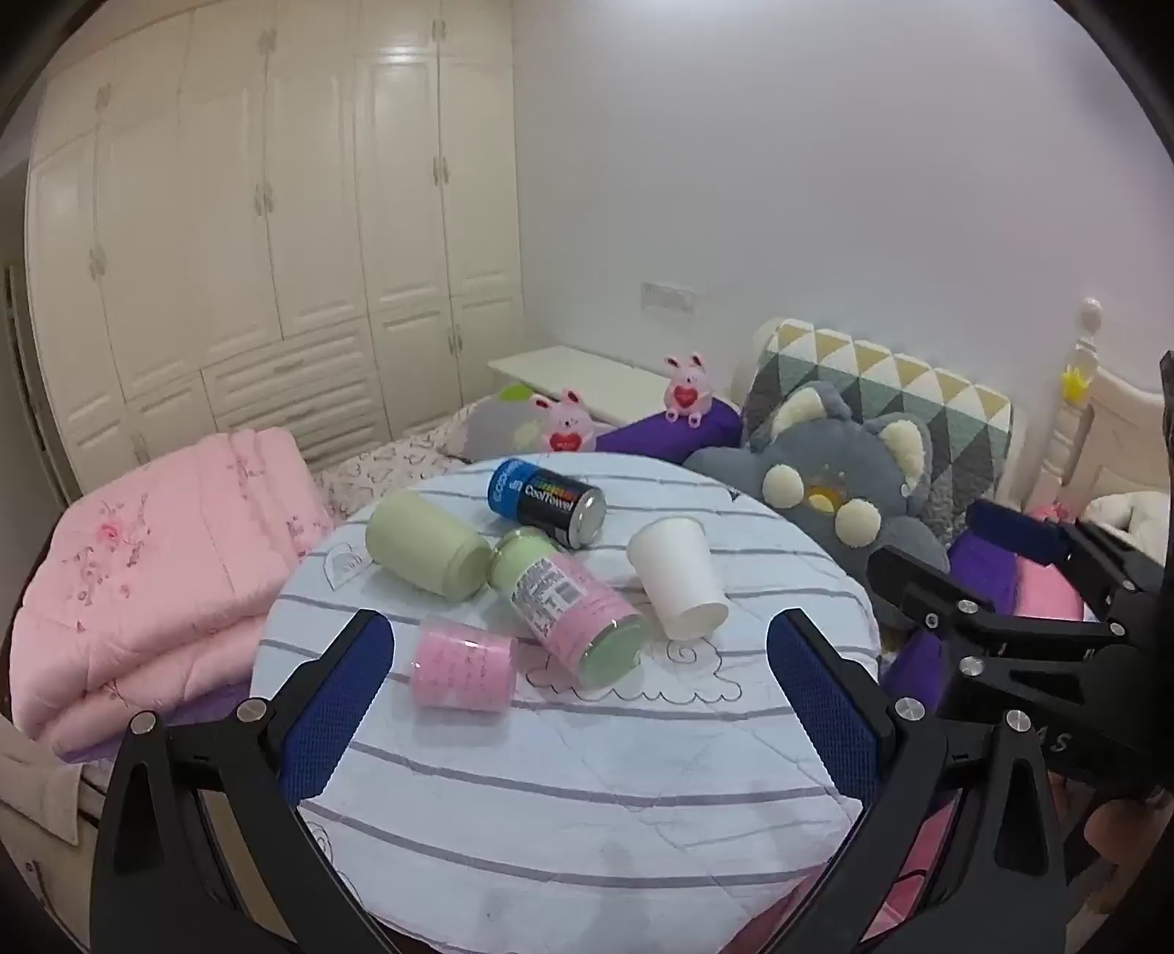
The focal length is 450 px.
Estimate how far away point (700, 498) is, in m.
0.505
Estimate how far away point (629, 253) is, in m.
1.463
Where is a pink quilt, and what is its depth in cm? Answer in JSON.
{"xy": [193, 581], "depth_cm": 59.1}
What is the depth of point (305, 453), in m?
1.708
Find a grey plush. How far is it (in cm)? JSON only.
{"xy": [825, 448], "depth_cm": 79.9}
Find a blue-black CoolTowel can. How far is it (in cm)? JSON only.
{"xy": [532, 494], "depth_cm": 43.3}
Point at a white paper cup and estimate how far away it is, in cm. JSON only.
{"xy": [670, 555], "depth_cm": 34.5}
